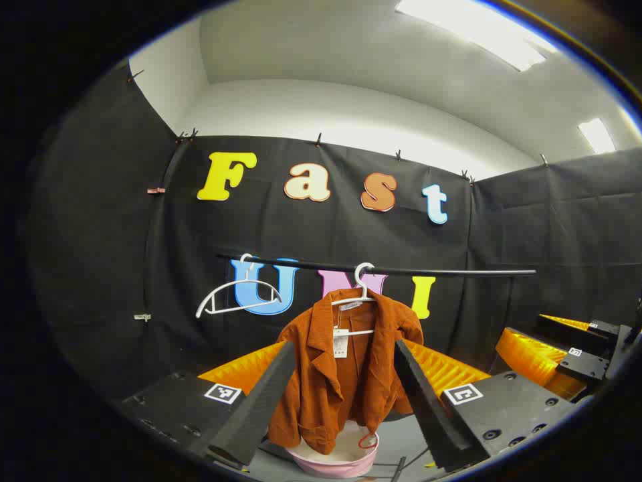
For the black rail at (386, 270) versus the spot at (426, 325), closer to the camera is the black rail at (386, 270).
In camera coordinates, the paper tag at (340, 341) has a depth of 46.4 cm.
The camera sees the spot at (437, 327) at a depth of 101.2 cm.
From the look of it, the rust-orange jacket at (346, 374) is 46.8 cm from the camera.
Comparing the spot at (168, 188) and the spot at (344, 372), the more distant object is the spot at (168, 188).
The 3D distance between the paper tag at (340, 341) and the spot at (437, 327) comes to 88.1 cm.
The spot at (189, 300) is farther from the camera than the spot at (307, 267) by 35.4 cm.
